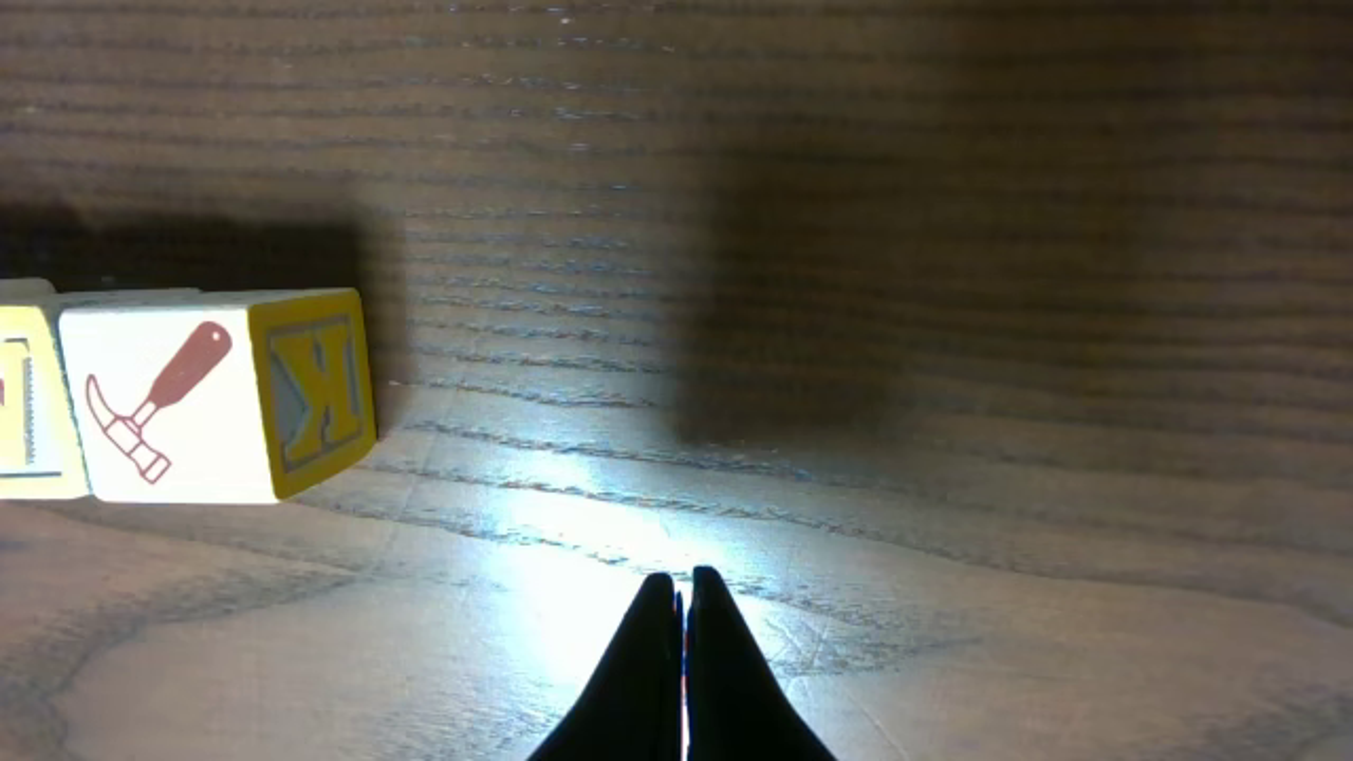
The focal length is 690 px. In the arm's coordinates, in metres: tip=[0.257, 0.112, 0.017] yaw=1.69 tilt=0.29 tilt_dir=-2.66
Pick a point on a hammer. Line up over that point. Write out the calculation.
Hammer: pixel (204, 349)
Going straight down, the gripper lands at: (687, 541)
Offset right in the image ≈ -0.066 m
Offset up in the image ≈ 0.037 m
Image right, in the arm's axes = (cos(yaw), sin(yaw)) = (cos(1.69), sin(1.69)) = (-0.119, 0.993)
Image up, in the arm's axes = (-sin(yaw), cos(yaw)) = (-0.993, -0.119)
Move = offset right × image right + offset up × image up = -0.066 × (-0.119, 0.993) + 0.037 × (-0.993, -0.119) = (-0.029, -0.070) m
Target = tip + move = (0.257, 0.112) + (-0.029, -0.070) = (0.228, 0.042) m
Length of the move = √((-0.029)² + (-0.070)²) = 0.076 m
Lined up before moving (within 0.02 m)? 0.076 ≥ 0.02, so no
